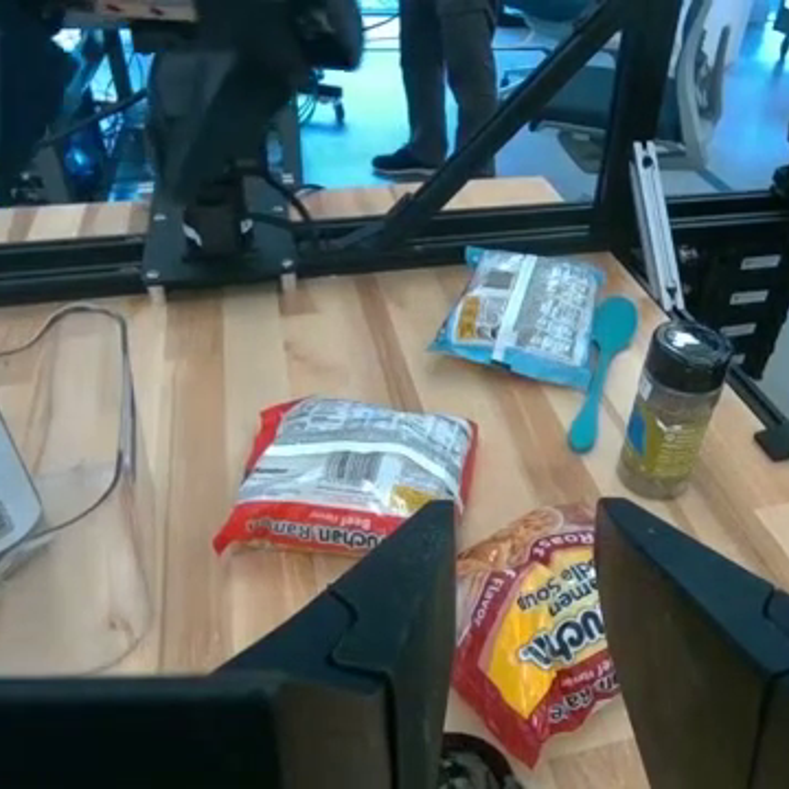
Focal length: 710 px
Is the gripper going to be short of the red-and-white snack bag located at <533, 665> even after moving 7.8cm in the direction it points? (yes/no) yes
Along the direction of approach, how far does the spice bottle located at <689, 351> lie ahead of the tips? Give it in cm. 27.3
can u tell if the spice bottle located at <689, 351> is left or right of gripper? right
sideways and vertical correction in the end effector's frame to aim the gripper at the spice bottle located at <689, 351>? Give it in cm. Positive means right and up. [10.6, -5.0]
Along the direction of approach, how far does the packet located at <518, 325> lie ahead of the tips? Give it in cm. 40.9
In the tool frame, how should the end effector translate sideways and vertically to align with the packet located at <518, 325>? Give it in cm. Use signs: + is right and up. [2.2, -6.9]
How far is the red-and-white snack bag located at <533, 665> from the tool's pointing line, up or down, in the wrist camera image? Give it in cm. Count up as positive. -15.1
